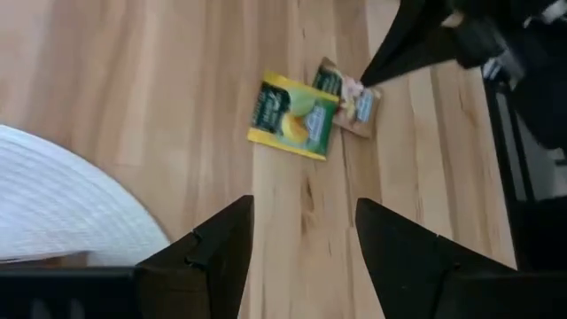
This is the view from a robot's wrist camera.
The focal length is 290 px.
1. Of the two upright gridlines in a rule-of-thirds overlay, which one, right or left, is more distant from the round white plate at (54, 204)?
right
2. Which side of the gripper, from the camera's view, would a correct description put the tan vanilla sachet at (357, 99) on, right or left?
right
